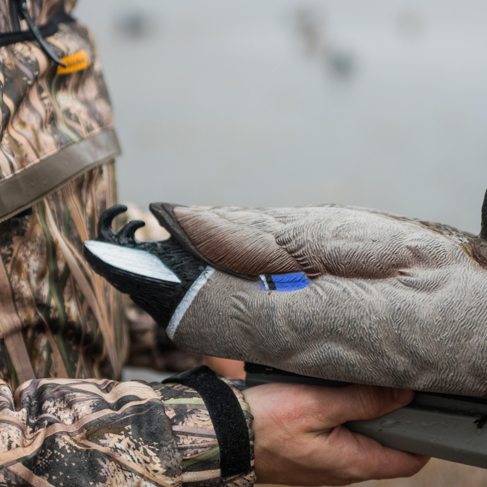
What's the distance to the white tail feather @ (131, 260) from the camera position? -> roughly 61.1cm
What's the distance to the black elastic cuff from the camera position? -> roughly 56.7cm
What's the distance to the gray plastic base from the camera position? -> roughly 58.2cm
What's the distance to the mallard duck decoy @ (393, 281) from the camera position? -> roughly 56.3cm
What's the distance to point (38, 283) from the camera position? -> roughly 64.4cm
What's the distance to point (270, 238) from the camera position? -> roughly 59.0cm
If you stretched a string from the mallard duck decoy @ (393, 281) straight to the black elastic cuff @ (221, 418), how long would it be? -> roughly 14.1cm
